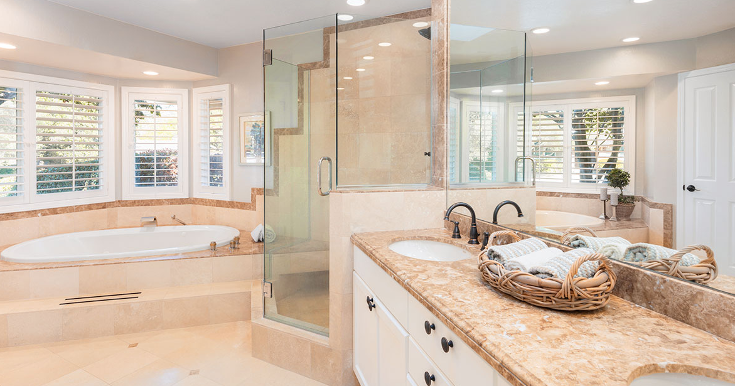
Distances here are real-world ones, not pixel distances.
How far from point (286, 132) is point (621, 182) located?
202 centimetres

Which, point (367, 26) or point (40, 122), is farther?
point (40, 122)

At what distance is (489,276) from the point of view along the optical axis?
1109mm

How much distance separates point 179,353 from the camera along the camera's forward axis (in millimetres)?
2589

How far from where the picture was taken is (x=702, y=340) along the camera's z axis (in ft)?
2.66

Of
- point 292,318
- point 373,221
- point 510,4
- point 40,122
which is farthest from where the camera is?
point 40,122

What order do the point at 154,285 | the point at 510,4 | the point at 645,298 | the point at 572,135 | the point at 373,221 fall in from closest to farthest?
the point at 645,298, the point at 572,135, the point at 510,4, the point at 373,221, the point at 154,285

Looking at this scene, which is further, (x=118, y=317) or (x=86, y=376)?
(x=118, y=317)

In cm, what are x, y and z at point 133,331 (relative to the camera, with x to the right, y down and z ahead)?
(-178, 105, 289)

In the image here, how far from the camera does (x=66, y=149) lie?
3.92 metres

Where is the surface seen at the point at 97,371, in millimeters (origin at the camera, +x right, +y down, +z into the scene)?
(-1676, 1107, 2353)

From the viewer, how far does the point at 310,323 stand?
7.84 feet

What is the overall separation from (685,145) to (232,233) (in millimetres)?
3825

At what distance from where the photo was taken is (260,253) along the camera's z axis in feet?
11.3

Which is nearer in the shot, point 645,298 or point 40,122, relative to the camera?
point 645,298

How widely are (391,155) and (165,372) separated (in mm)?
1987

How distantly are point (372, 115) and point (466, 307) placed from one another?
185 centimetres

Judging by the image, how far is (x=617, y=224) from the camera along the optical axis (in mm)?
1099

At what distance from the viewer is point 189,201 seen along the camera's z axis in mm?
4596

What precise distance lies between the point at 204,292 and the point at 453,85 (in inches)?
98.0

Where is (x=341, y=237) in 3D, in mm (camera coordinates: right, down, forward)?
(-139, 240, 2053)

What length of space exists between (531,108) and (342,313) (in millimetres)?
1418

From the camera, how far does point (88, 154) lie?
4112mm
